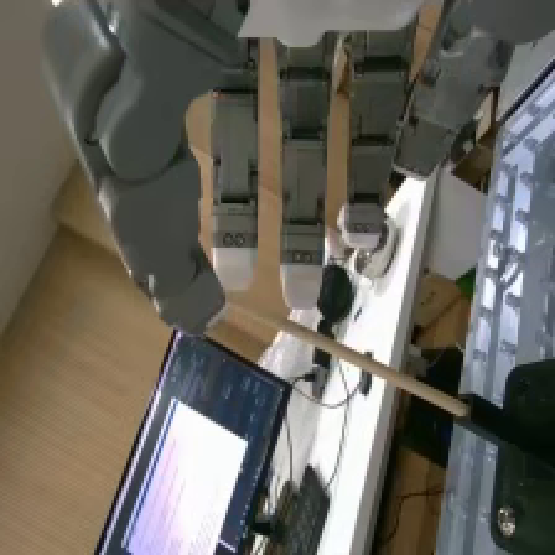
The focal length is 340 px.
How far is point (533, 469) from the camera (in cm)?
15.5
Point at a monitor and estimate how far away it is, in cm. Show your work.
Pixel: (194, 476)
Opposite edges: (137, 442), (263, 487)
Apparent size = sqrt((263 - 137)^2 + (487 - 442)^2) = 134 px
True size: about 31.8 cm
Depth = focal length * true size / apparent size = 340 * 31.8 / 134 = 80.7 cm
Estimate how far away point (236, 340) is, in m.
2.524
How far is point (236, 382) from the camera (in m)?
0.840
